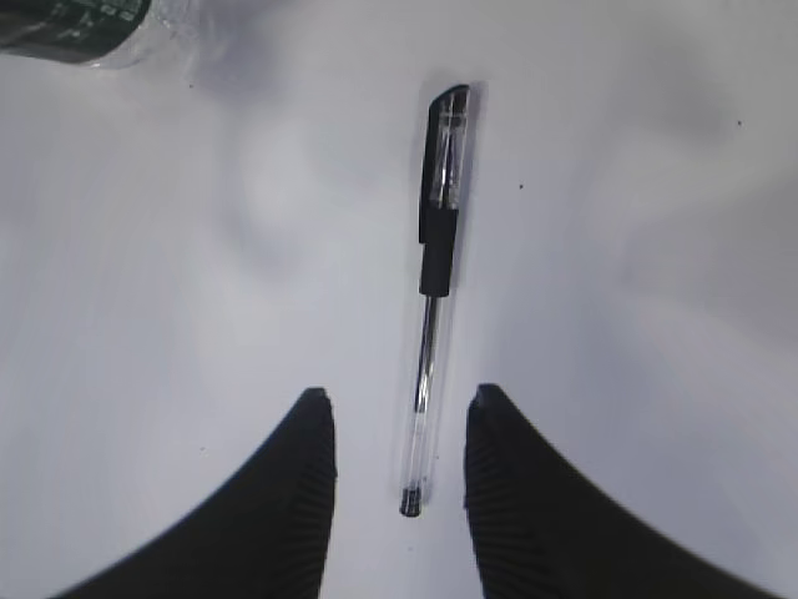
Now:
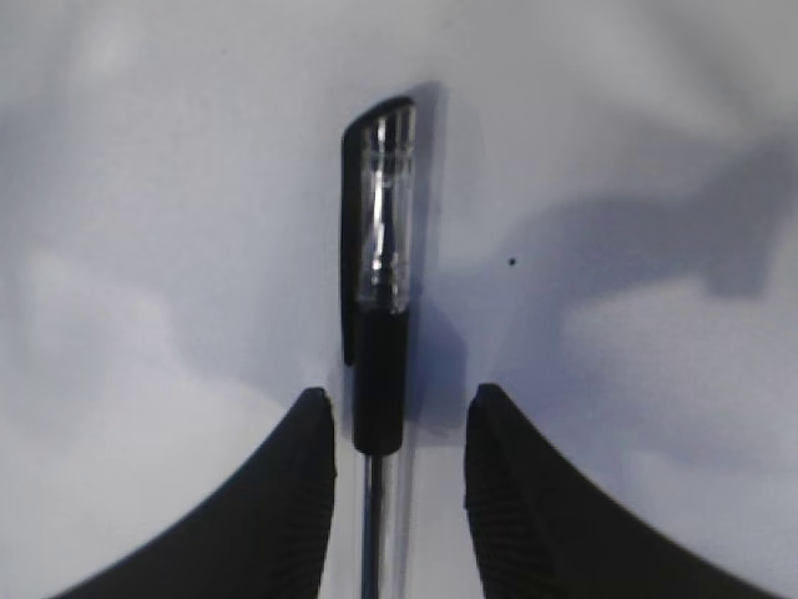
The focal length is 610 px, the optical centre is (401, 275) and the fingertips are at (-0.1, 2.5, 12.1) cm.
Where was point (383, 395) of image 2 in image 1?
[440, 258]
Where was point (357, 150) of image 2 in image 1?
[437, 113]
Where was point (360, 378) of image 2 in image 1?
[427, 250]
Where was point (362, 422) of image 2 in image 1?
[426, 275]
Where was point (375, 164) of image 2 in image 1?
[447, 120]
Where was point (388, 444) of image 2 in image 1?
[440, 291]
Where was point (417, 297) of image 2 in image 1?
[464, 206]
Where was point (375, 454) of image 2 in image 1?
[432, 296]
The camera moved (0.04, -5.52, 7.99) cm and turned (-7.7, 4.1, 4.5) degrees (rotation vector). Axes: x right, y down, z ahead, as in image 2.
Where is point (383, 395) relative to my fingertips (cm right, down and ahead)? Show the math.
In image 1: (440, 258)
Lens distortion: small
Corrected for the turn = (440, 258) rotated by (7.7, -4.1, -4.5) degrees = (392, 174)
Shift in y = 174 - 395 = -221 px
Pixels from centre = 174 - 275 = -101 px
Depth = (focal length × move down - pixels from centre × move ahead) / shift = (610 × (-5.52) - (-101) × 7.99) / (-221) = (-3367.2 - (-806.99)) / (-221) = -2560.21 / (-221) = 11.6 cm
Right of the camera = (x - centre x) × depth / focal length = (383 - 401) × 11.6 / 610 = -0.3 cm
Down from the camera = (y - centre y) × depth / focal length = (395 - 275) × 11.6 / 610 = 2.3 cm
From the fingertips = (right, down, depth) - fingertips = (-0.3, 2.3, 11.6) - (-0.1, 2.5, 12.1) = (-0.2, -0.2, -0.5) cm
Would the fingertips close on that exact spot? yes
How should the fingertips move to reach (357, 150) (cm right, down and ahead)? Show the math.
In image 1: (437, 113)
Lens distortion: small
Corrected for the turn = (437, 113) rotated by (7.7, -4.1, -4.5) degrees = (377, 21)
Shift in y = 21 - 150 = -129 px
Pixels from centre = 21 - 275 = -254 px
Depth = (focal length × move down - pixels from centre × move ahead) / shift = (610 × (-5.52) - (-254) × 7.99) / (-129) = (-3367.2 - (-2029.46)) / (-129) = -1337.74 / (-129) = 10.4 cm
Right of the camera = (x - centre x) × depth / focal length = (357 - 401) × 10.4 / 610 = -0.8 cm
Down from the camera = (y - centre y) × depth / focal length = (150 - 275) × 10.4 / 610 = -2.1 cm
From the fingertips = (right, down, depth) - fingertips = (-0.8, -2.1, 10.4) - (-0.1, 2.5, 12.1) = (-0.7, -4.6, -1.7) cm
Would the fingertips close on that exact spot? no
